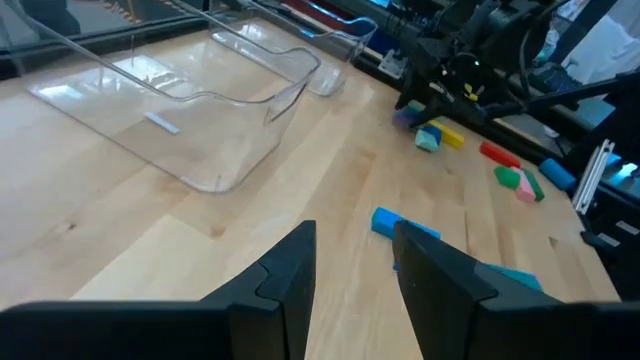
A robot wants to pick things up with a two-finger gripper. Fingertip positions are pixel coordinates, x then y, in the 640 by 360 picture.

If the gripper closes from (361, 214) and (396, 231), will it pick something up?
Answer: Yes

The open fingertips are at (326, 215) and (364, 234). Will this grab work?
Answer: No

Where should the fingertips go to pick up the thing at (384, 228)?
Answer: [[362, 215], [396, 230]]

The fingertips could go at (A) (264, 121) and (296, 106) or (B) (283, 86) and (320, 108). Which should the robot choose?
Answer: B

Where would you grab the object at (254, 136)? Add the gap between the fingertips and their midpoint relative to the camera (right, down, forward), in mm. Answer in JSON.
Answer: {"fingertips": [[259, 99], [305, 128]], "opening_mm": 51, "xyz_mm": [-37, -64, 296]}

